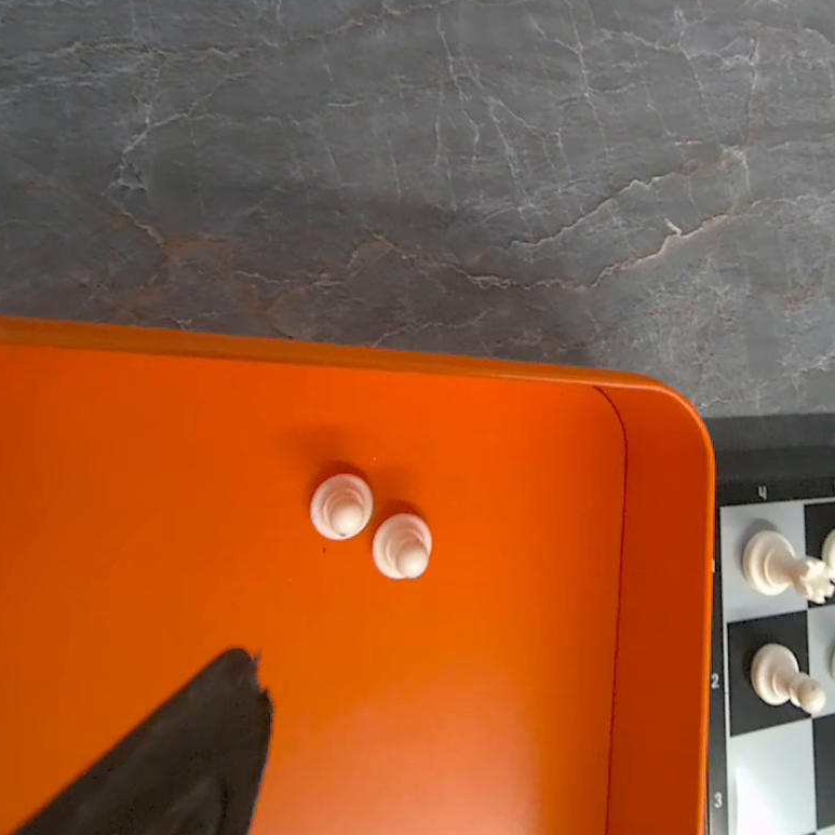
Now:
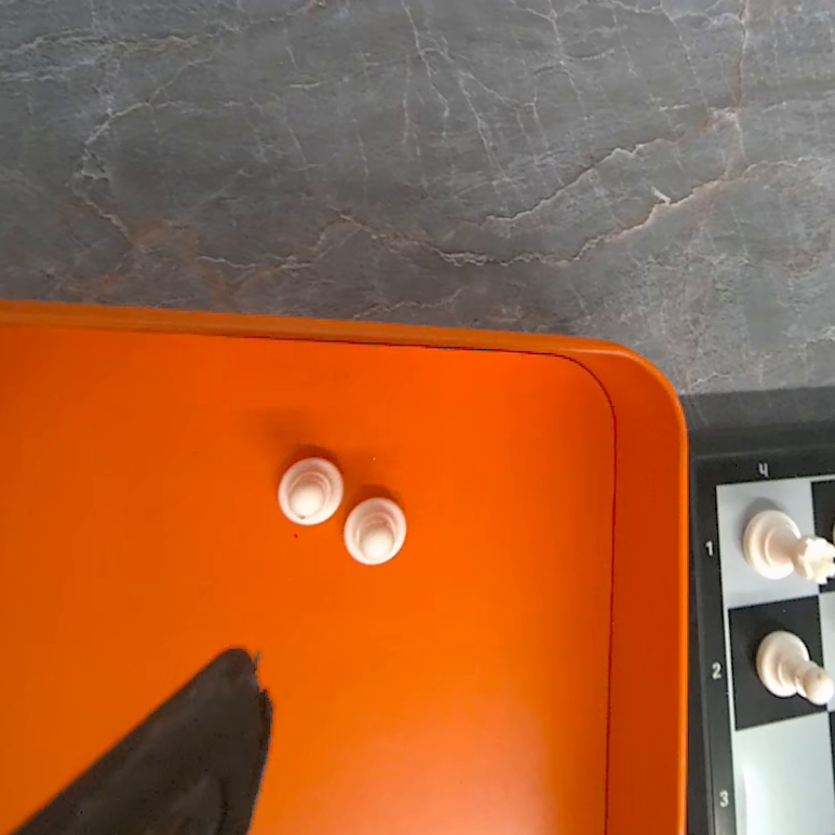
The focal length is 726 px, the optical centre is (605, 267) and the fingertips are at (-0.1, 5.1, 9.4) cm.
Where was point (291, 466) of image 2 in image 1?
[323, 483]
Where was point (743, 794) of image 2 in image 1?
[735, 795]
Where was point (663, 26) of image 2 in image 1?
[680, 64]
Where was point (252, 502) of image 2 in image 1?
[284, 518]
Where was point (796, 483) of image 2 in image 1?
[791, 505]
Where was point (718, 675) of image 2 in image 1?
[717, 685]
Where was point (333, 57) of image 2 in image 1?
[369, 78]
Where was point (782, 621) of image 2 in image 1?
[773, 635]
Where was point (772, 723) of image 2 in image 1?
[763, 729]
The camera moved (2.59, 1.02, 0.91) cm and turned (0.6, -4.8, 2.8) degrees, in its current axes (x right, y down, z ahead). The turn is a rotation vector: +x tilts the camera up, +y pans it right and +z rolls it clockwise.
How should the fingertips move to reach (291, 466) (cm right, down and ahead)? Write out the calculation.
Same point in image 1: (323, 483)
Lens distortion: small
With the camera's turn undone = (323, 483) rotated by (-0.6, 4.8, -2.8) degrees = (401, 497)
Disparity in x = 401 − 291 = 110 px
Pixels from centre = 401 − 605 = -204 px
Depth = (focal length × move right − pixels from centre × move ahead) / disparity = (726 × 2.59 − (-204) × 0.91) / 110 = (1880.34 − (-185.64)) / 110 = 2065.98 / 110 = 18.8 cm
Right of the camera ≈ -8.1 cm
Down from the camera ≈ 4.8 cm
Offset = (right, down, depth) − fingertips = (-8.1, 4.8, 18.8) − (-0.1, 5.1, 9.4) = (-8.0, -0.3, 9.4) cm
Between the fingers? no
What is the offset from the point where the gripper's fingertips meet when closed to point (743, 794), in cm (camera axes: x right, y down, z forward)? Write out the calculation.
Same point in image 1: (735, 795)
Lens distortion: small
With the camera's turn undone = (735, 795) rotated by (-0.6, 4.8, -2.8) degrees = (827, 809)
Disparity in x = 827 − 743 = 84 px
Pixels from centre = 827 − 605 = 222 px
Depth = (focal length × move right − pixels from centre × move ahead) / disparity = (726 × 2.59 − 222 × 0.91) / 84 = (1880.34 − 202.02) / 84 = 1678.32 / 84 = 20.0 cm
Right of the camera ≈ 3.8 cm
Down from the camera ≈ 13.6 cm
Offset = (right, down, depth) − fingertips = (3.8, 13.6, 20.0) − (-0.1, 5.1, 9.4) = (3.9, 8.5, 10.6) cm
Between the fingers? no
